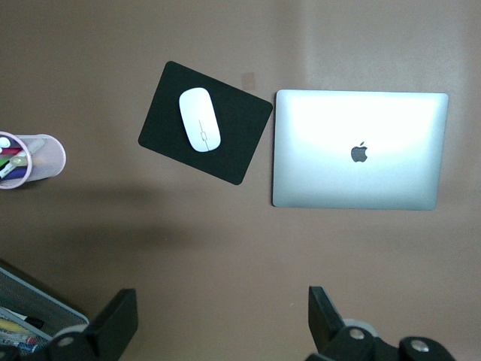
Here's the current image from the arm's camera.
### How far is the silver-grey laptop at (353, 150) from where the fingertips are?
about 43.2 cm

